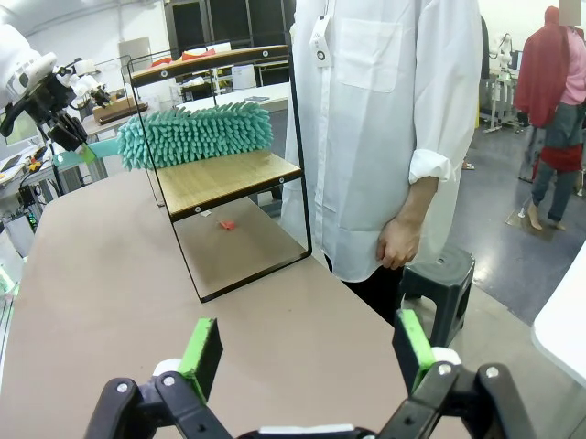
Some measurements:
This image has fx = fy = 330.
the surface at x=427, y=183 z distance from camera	59.5 centimeters
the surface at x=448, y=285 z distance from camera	105.5 centimeters
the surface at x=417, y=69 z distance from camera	50.1 centimeters
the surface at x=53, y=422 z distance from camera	30.4 centimeters
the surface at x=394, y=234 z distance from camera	65.4 centimeters
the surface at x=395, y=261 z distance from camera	65.4 centimeters
